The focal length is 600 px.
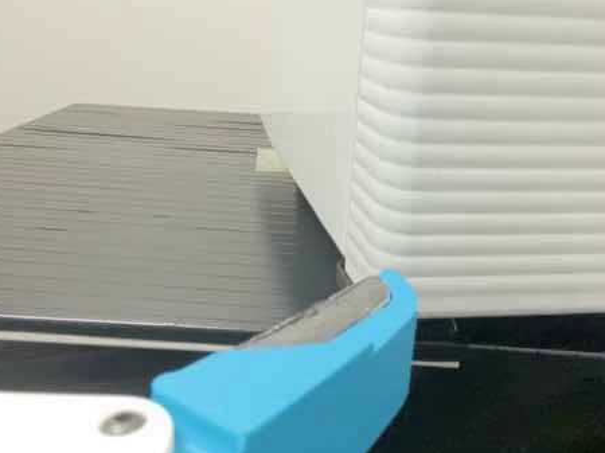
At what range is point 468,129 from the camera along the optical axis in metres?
0.188

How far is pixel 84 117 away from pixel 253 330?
579mm

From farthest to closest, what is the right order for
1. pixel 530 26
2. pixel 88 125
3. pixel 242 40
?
pixel 242 40
pixel 88 125
pixel 530 26

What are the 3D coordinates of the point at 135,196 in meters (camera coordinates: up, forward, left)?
(0.023, 0.468, 0.129)

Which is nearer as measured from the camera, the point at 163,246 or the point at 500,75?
the point at 500,75

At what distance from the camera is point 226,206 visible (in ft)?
1.489

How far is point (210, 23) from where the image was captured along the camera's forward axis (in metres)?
0.856

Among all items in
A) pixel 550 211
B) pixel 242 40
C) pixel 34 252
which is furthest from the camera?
pixel 242 40

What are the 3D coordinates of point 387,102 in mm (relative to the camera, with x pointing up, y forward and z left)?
(39, 189, -27)

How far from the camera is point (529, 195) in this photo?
0.199 m

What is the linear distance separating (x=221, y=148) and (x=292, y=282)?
33.2cm

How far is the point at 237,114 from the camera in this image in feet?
2.707

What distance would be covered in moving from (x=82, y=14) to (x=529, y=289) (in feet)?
2.706

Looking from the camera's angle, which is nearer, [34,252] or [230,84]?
[34,252]

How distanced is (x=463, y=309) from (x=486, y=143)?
2.34 inches

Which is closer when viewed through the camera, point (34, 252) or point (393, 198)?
point (393, 198)

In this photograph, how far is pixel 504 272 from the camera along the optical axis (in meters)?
0.208

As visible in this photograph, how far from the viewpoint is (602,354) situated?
0.275 meters

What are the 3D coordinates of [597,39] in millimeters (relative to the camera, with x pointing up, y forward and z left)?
(57, 183, -90)

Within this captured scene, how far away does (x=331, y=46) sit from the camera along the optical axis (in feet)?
0.859

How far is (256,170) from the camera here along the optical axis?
556 mm

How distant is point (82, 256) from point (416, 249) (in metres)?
0.228

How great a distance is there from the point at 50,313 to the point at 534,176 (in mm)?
225
